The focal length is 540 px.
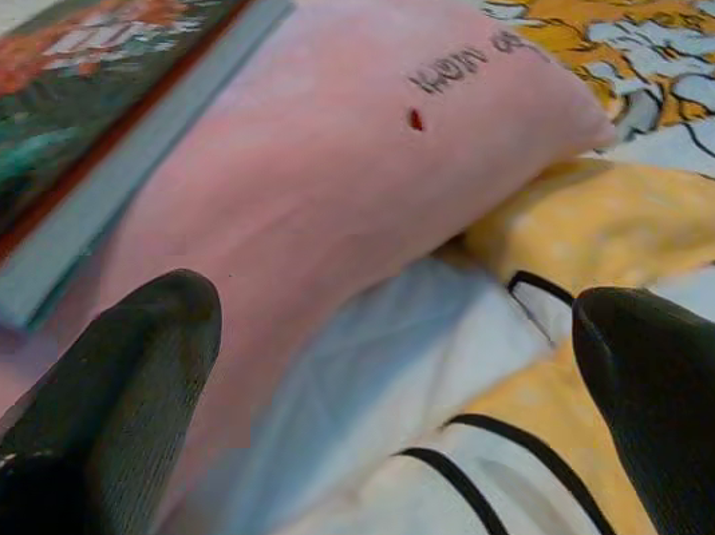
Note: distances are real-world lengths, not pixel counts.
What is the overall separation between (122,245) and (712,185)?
34.0cm

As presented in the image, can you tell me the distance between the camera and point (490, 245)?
0.30m

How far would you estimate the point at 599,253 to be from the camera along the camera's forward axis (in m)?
0.28

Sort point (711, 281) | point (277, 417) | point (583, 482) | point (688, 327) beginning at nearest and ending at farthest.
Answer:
point (688, 327), point (583, 482), point (277, 417), point (711, 281)

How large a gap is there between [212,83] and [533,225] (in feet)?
0.60

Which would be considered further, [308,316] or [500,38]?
[500,38]

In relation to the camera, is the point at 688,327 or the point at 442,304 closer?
the point at 688,327

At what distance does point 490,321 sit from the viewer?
274mm

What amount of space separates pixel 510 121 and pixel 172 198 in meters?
0.17

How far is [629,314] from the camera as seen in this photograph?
0.09 meters

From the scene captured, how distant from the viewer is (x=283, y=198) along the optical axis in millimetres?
183

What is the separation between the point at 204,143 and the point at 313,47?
0.263 feet

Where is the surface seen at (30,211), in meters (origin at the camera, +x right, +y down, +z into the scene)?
(-0.086, -0.015, 0.143)

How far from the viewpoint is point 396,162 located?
21.4 centimetres

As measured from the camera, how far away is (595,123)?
322 millimetres

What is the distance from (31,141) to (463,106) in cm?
17.2

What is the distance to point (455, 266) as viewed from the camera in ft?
1.02

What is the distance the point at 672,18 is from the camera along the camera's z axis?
0.79m

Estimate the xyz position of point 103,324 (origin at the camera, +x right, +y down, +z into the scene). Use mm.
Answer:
(-35, 8, 76)

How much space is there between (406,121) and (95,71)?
0.396ft

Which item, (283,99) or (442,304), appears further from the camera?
(442,304)

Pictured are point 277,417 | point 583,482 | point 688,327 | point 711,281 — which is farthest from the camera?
point 711,281

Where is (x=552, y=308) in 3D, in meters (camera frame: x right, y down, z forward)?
(0.096, 0.020, 0.270)
